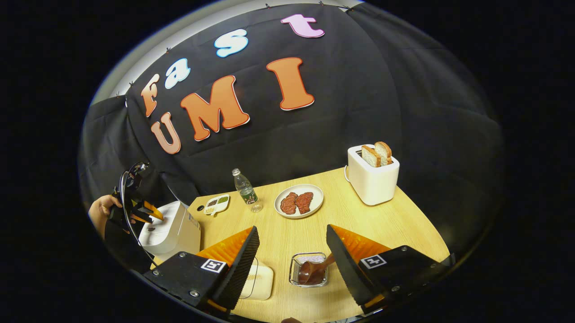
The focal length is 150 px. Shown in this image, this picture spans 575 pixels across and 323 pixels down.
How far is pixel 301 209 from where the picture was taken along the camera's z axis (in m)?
0.50

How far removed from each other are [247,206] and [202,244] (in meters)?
0.30

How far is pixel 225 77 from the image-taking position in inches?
19.51

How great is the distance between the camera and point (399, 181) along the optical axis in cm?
66.1

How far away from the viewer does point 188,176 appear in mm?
798

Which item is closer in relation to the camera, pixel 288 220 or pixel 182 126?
pixel 288 220

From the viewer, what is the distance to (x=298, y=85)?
0.53m

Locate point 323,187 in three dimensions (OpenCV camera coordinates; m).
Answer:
(0.152, 0.118, 0.606)

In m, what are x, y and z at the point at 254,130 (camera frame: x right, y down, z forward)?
(-0.161, -0.179, 0.640)

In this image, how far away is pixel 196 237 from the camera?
394 millimetres

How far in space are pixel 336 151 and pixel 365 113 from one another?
0.27 meters

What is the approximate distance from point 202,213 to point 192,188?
0.33 m

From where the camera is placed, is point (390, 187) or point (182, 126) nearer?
point (390, 187)

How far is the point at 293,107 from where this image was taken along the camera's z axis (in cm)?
58.4

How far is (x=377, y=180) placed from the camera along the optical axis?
1.144 feet

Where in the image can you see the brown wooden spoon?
(314, 269)

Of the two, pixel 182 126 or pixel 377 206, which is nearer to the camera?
pixel 377 206

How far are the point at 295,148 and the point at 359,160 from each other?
33.5 centimetres
